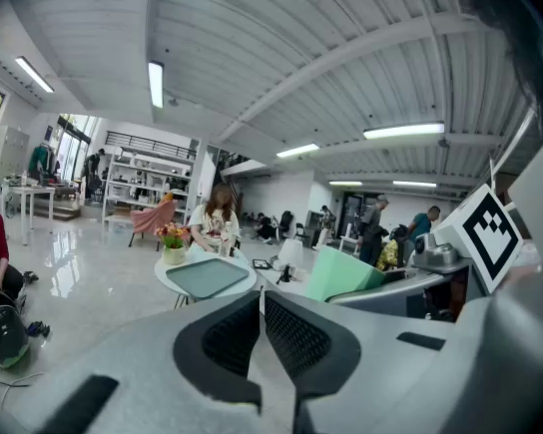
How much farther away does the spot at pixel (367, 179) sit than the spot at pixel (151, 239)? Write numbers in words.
two hundred two centimetres

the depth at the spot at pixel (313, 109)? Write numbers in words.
two hundred twenty-three centimetres

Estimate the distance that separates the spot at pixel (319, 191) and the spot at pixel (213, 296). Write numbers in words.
five hundred thirty centimetres

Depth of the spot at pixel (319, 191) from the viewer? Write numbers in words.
five hundred twenty-five centimetres

